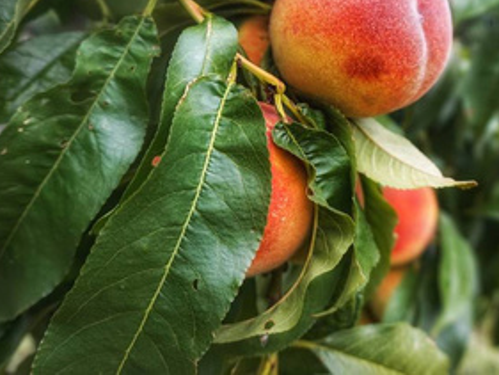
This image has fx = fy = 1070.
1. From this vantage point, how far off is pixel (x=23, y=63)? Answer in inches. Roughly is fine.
Depth: 17 inches.
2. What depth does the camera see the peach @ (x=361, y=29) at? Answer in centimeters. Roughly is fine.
Approximately 40 centimeters.
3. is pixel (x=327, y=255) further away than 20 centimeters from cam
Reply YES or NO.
YES
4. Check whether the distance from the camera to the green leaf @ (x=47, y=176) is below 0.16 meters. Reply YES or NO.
NO
